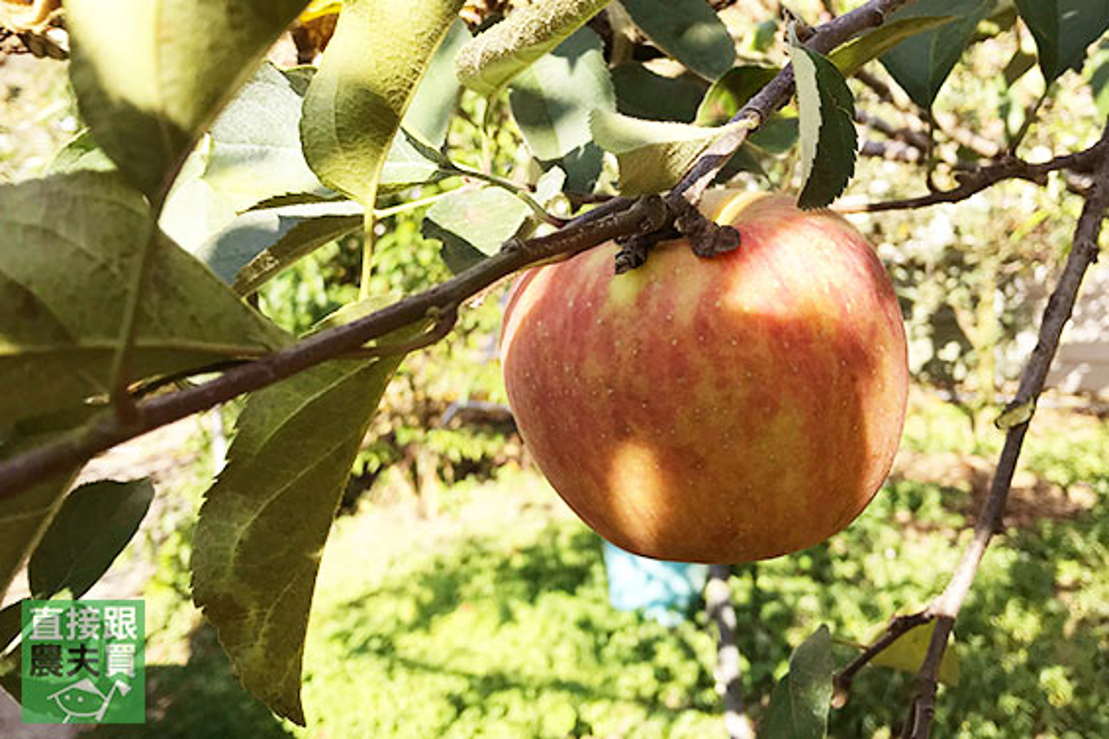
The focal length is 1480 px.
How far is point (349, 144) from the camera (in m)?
0.271
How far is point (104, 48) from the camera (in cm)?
20.9
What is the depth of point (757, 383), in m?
0.319
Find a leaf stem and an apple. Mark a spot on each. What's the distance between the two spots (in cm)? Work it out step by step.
Leaf stem: pixel (132, 324), depth ≈ 21.5 cm
Apple: pixel (714, 383), depth ≈ 31.7 cm
Gap across the image ≈ 9.6 cm
Depth gap = 31.7 - 21.5 = 10.2 cm
Straight-line distance = sqrt(gap across the image^2 + depth gap^2) = sqrt(9.6^2 + 10.2^2) = 14.0 cm
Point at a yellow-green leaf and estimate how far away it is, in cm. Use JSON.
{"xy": [279, 518], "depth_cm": 26.8}
